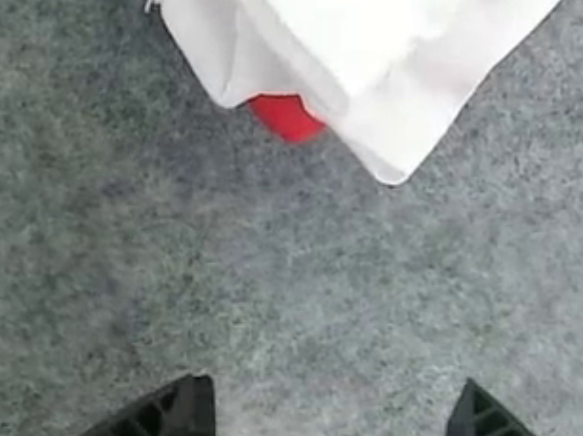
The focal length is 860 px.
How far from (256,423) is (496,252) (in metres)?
0.075

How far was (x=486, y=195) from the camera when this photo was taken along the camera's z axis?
22.2cm

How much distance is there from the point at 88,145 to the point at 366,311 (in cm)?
7.8

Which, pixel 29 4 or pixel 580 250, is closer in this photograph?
pixel 29 4

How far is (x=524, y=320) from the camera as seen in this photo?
22.1 cm

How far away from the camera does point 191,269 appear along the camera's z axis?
0.204m

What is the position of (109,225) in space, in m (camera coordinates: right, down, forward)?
(-0.043, 0.002, 0.203)

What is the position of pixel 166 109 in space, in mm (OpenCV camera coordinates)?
(-30, -26, 205)

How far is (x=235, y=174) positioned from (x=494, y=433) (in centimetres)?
10.9

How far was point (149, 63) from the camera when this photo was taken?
0.669 feet

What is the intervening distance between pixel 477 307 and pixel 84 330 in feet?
0.321

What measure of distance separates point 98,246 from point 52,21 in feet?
0.173

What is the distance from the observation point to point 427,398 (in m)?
0.211

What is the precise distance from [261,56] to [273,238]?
0.062 m

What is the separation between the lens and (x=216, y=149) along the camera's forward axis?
0.679 ft

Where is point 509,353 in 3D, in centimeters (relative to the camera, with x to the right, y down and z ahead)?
(5.6, 3.5, 21.9)

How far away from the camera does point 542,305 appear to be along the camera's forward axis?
0.731 ft

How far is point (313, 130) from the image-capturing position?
0.185 metres

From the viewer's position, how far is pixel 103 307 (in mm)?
203
